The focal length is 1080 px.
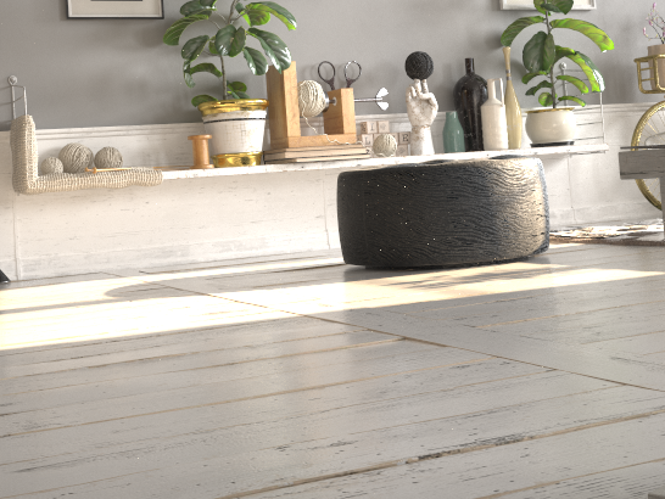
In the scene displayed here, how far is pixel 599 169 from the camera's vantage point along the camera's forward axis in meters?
5.56

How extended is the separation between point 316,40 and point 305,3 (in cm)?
18

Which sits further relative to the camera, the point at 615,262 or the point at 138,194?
the point at 138,194

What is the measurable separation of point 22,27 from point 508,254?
7.22 feet

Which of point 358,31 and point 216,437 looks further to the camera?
point 358,31

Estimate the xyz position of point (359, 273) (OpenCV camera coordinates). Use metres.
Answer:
(0.09, 0.07, 3.56)

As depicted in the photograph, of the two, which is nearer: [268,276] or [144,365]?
[144,365]

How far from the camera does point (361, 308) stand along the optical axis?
260 centimetres

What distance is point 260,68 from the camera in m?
4.33

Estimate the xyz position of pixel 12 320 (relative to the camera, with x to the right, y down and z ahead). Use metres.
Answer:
(-0.85, 0.19, 2.88)

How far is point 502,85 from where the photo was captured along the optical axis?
4.93 m

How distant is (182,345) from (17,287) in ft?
6.33

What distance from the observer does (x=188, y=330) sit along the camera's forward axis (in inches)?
96.0

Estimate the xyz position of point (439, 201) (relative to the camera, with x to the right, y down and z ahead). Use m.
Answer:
(0.34, -0.15, 3.43)

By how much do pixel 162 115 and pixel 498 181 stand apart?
1.71 meters

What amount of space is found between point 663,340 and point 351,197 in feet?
6.02

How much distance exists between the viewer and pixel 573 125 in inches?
202

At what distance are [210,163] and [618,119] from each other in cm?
225

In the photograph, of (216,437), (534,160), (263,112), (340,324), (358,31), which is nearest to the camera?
(216,437)

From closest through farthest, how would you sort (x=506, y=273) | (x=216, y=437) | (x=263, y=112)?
(x=216, y=437) → (x=506, y=273) → (x=263, y=112)

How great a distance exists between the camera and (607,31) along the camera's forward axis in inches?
219

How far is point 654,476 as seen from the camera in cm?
110

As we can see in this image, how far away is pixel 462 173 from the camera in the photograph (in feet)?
11.3
